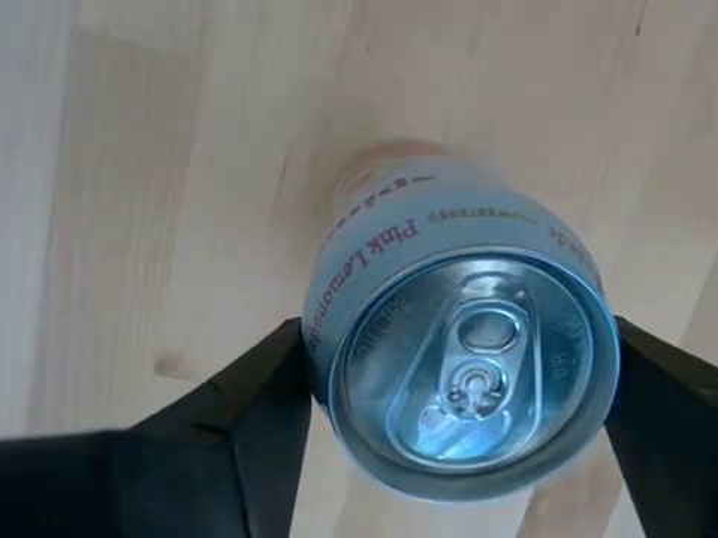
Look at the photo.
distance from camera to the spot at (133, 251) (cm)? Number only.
20
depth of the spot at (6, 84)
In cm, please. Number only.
18
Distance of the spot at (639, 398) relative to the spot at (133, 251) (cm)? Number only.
18
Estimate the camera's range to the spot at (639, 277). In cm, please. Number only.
21
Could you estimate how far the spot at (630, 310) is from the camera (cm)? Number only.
21
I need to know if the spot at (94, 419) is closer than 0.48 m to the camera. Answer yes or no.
Yes.
